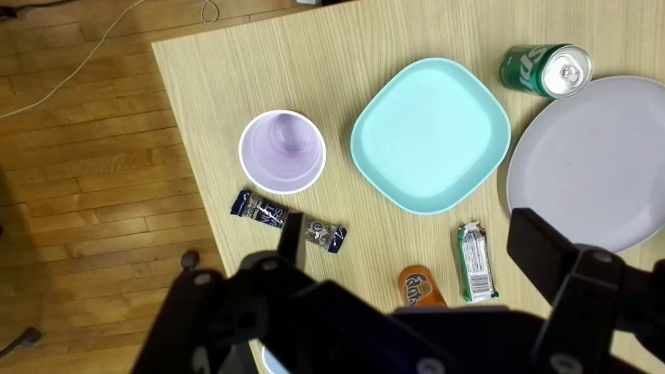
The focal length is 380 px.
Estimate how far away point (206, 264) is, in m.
1.402
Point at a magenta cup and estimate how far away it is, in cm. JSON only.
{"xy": [283, 152], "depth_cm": 51.5}
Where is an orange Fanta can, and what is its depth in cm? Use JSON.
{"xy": [420, 287], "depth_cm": 53.3}
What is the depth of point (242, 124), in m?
0.516
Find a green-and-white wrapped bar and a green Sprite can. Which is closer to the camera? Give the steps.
Green-and-white wrapped bar: at (476, 262), depth ≈ 55.1 cm
Green Sprite can: at (529, 70), depth ≈ 42.3 cm
Comparison: 42.3 < 55.1
Answer: green Sprite can
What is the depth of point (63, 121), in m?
1.231
